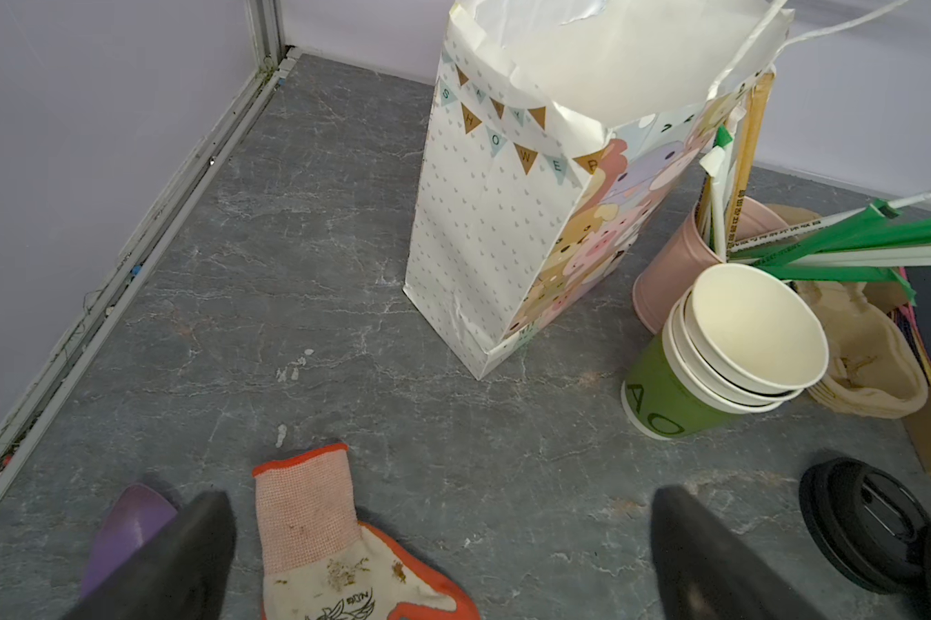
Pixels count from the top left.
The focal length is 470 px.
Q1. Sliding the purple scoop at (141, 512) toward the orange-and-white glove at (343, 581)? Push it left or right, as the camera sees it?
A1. right

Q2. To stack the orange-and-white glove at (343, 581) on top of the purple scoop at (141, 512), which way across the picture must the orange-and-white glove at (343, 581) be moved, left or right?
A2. left

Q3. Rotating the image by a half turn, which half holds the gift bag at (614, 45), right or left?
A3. left

